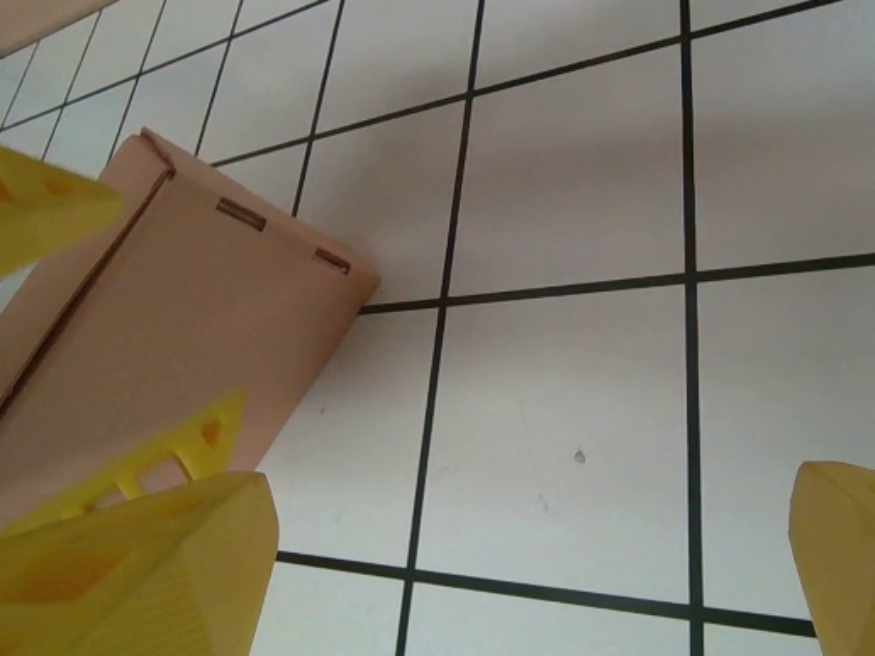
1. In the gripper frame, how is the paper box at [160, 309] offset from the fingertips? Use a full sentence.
Move the gripper 4.7 inches left, 1.6 inches down and 4.7 inches forward.
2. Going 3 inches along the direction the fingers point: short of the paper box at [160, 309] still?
Yep.
